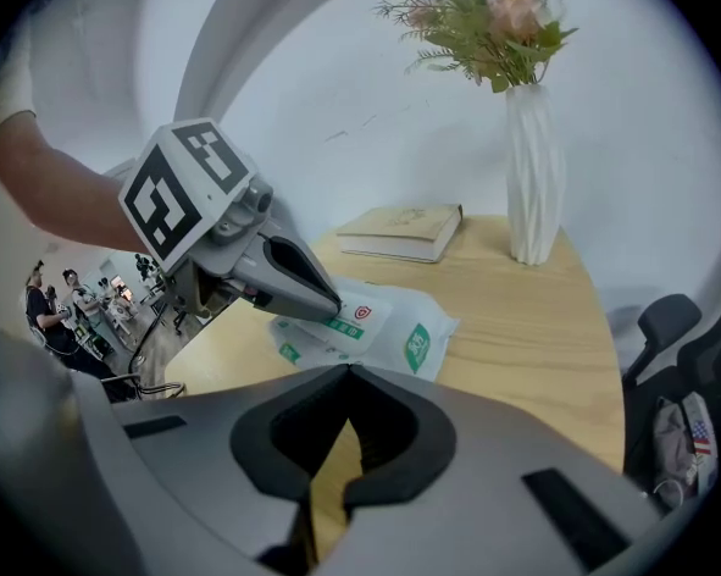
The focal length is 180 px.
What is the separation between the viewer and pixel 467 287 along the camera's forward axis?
0.213 meters

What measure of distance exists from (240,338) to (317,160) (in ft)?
1.658

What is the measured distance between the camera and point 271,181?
24.33 inches

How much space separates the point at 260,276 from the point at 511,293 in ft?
0.837

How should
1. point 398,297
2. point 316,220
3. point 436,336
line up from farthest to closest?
point 316,220 > point 398,297 > point 436,336

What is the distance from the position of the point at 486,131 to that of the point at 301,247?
1.279ft

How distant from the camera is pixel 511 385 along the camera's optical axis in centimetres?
11.7

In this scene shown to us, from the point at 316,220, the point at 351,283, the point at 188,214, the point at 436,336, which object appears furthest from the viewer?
the point at 316,220

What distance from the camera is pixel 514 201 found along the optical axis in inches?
6.88

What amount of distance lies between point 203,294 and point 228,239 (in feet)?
0.175

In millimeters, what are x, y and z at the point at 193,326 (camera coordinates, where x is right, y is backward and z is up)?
(-2214, -1923, -540)

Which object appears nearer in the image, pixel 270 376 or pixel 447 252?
pixel 270 376

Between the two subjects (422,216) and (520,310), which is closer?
(520,310)

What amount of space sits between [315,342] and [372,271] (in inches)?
6.79

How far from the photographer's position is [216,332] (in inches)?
12.05

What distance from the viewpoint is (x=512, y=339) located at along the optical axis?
144 millimetres

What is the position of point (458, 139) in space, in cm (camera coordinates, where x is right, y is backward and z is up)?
(19.4, -27.5, 28.7)

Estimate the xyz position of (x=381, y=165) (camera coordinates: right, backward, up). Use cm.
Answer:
(5.2, -39.2, 29.5)

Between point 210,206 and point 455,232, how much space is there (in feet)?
1.202

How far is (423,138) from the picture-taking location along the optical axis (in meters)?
0.307

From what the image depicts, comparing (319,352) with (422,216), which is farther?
(422,216)

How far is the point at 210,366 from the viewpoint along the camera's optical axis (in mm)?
236

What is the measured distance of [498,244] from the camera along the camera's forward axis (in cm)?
25.5
